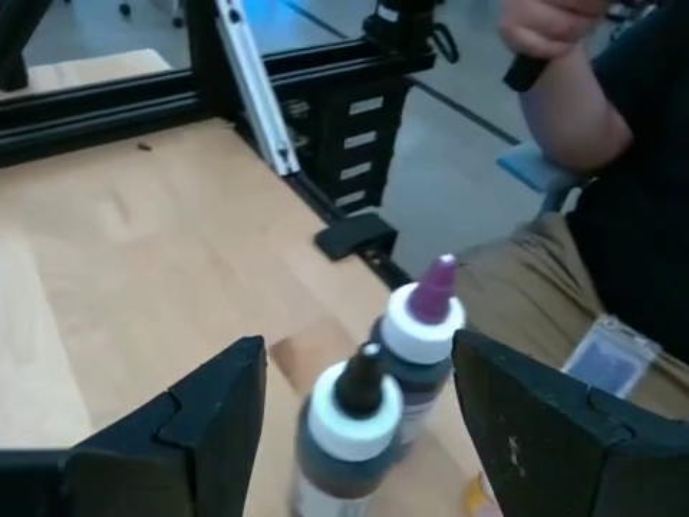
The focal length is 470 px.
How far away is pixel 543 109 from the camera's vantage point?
53.2 cm

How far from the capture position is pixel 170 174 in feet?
1.181

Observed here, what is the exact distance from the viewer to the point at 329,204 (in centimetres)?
35.3

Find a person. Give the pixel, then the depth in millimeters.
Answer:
(655, 188), 547 millimeters

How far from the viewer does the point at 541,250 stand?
0.646 metres

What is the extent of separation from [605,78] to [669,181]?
149 mm

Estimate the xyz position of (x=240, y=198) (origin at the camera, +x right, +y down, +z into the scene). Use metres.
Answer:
(-0.079, -0.045, 0.349)

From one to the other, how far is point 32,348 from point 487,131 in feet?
6.645

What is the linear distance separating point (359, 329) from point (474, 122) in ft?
6.508

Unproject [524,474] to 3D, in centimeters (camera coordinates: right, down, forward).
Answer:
(3.0, 3.6, 8.0)

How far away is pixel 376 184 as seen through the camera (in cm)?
61.6

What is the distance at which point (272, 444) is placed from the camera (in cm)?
21.9

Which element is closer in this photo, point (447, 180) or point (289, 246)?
point (289, 246)

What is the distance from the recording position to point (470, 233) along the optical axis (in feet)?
4.966

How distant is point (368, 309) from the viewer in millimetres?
286

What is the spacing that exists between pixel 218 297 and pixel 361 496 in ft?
0.529

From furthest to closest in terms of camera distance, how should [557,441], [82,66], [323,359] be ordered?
[82,66] > [323,359] > [557,441]

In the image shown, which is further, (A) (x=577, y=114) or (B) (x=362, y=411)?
(A) (x=577, y=114)
